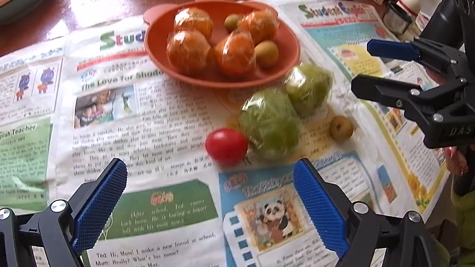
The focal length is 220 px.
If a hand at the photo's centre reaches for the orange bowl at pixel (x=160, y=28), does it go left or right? left
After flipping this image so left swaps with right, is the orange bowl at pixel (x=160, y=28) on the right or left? right
